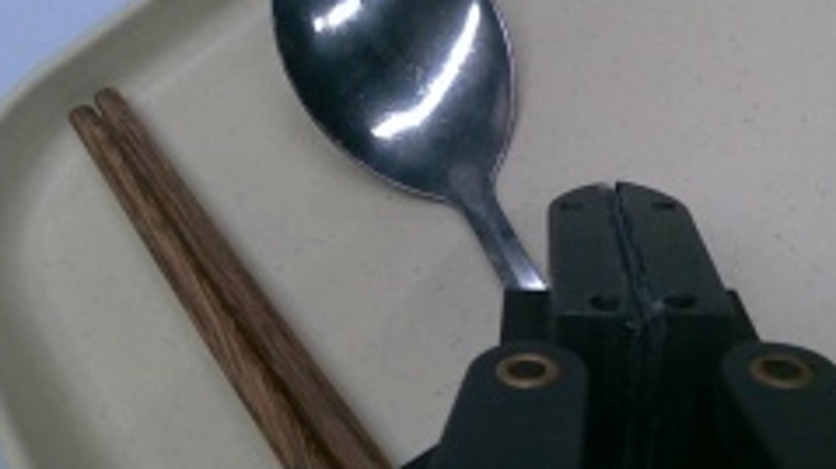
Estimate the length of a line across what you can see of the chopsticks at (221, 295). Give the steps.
Physical size ≈ 1.1 cm
Opposite edges: (192, 317), (251, 274)
Size in the image = √((251 - 192)² + (317 - 274)²) = 73 px
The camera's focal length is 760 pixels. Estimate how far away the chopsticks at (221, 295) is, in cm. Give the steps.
Distance from the camera = focal length · physical size / size in the image = 760 · 1.1 / 73 = 11.5 cm
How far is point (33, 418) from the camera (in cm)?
11.1
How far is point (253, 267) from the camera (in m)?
0.125
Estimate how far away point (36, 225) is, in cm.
13.3
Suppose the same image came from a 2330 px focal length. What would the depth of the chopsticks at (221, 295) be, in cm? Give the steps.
Distance from the camera = focal length · physical size / size in the image = 2330 · 1.1 / 73 = 35.1 cm
